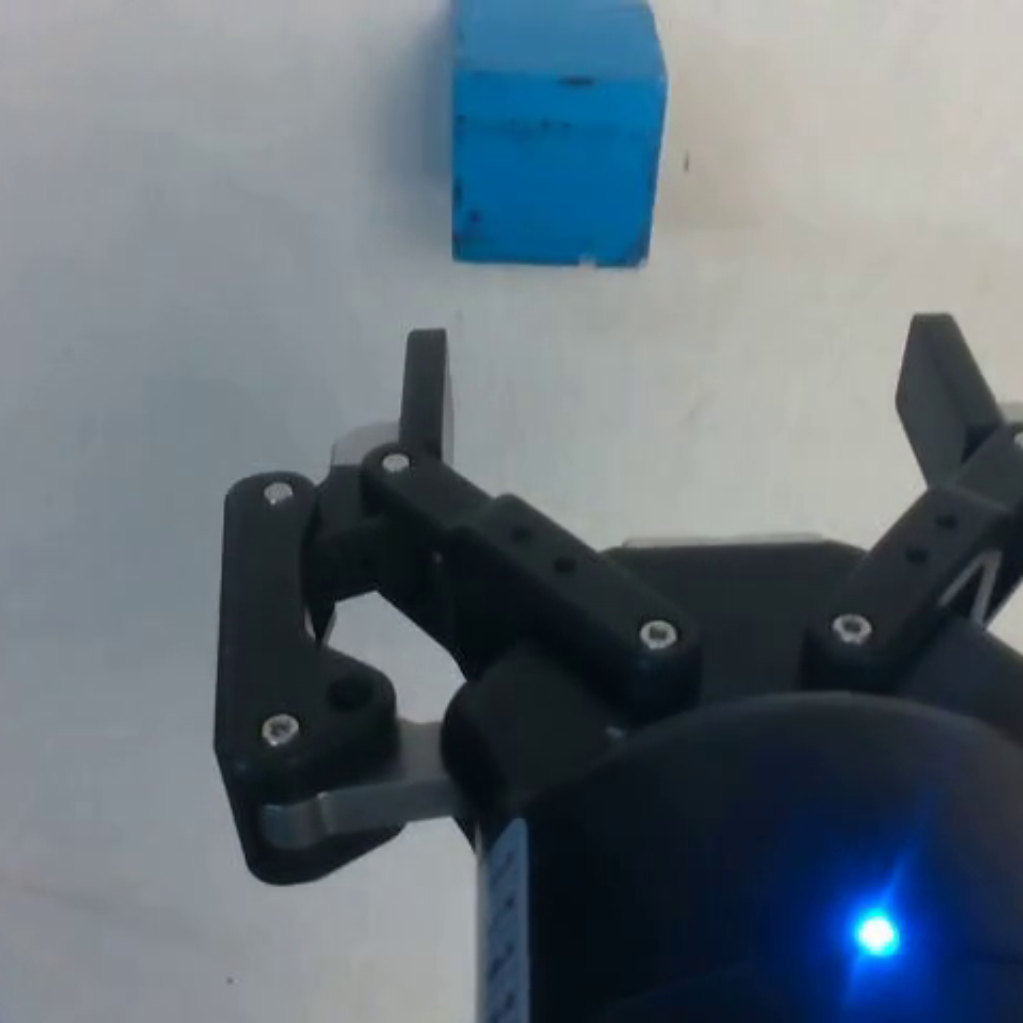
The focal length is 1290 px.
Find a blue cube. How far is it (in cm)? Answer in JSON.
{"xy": [557, 84], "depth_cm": 29.2}
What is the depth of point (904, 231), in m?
0.38
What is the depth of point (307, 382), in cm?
41.0
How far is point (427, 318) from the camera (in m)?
0.39
